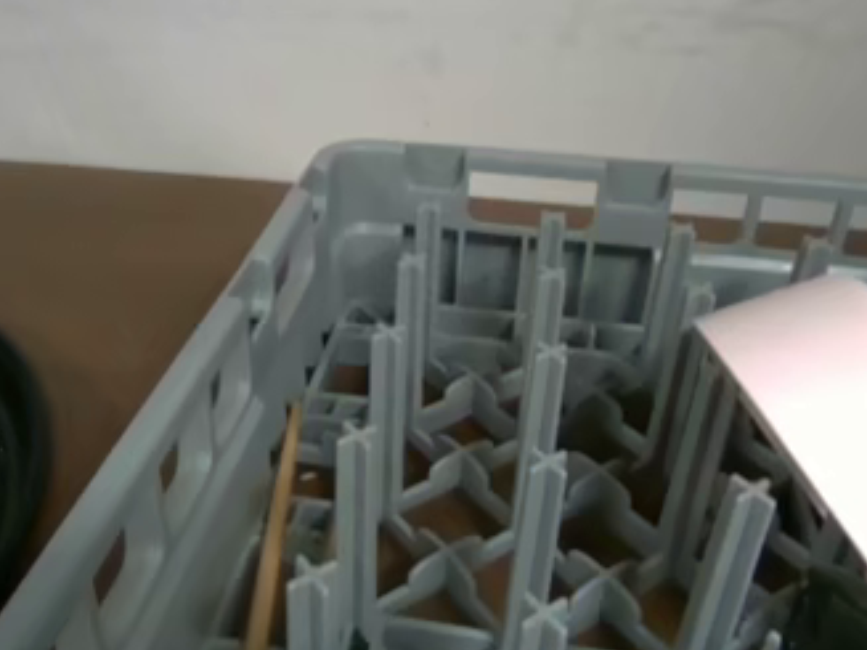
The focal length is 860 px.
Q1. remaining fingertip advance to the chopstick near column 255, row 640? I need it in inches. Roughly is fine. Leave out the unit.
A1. 5

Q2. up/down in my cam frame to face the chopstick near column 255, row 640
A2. down

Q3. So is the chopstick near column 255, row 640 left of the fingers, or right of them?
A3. left

